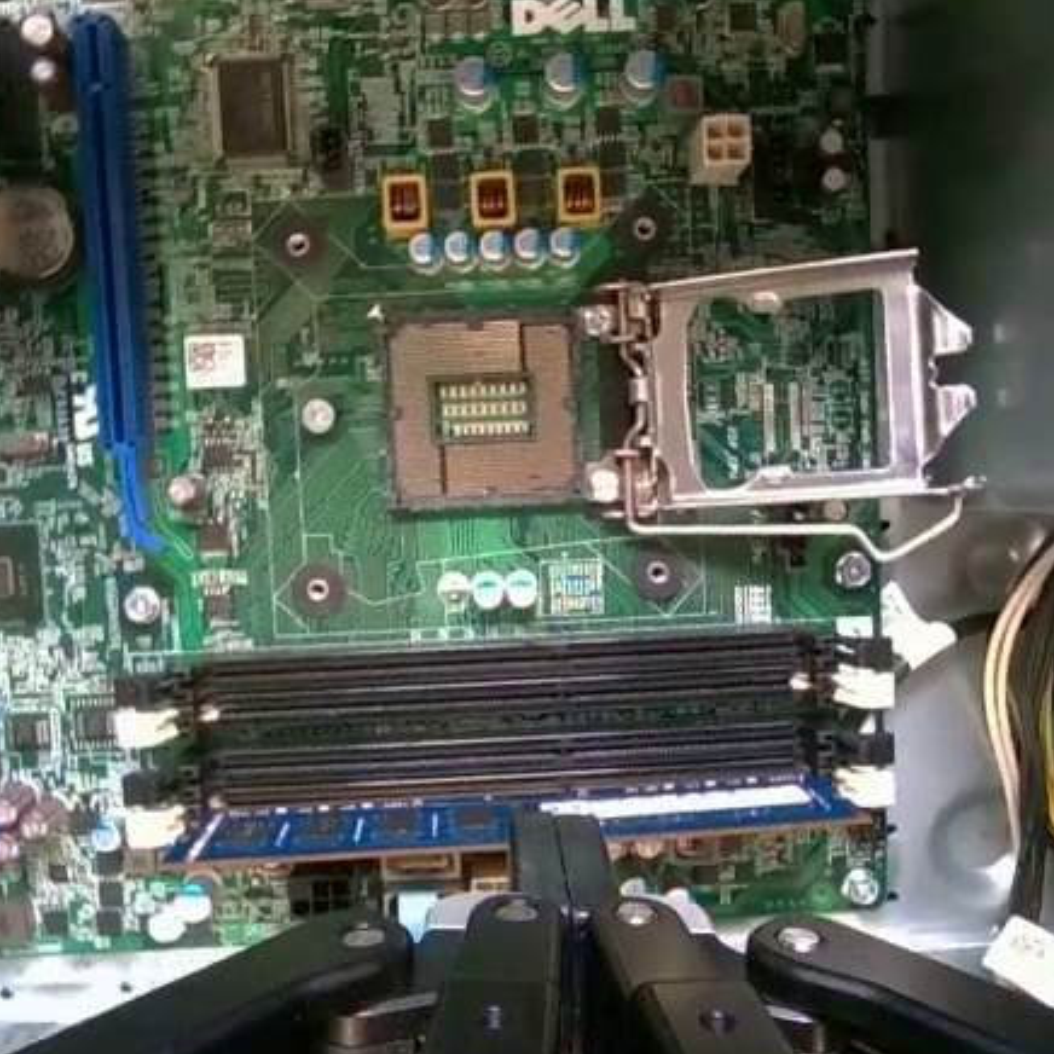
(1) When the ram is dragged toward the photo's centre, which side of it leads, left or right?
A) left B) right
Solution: B)
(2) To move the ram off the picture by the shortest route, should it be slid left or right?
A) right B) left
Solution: B)
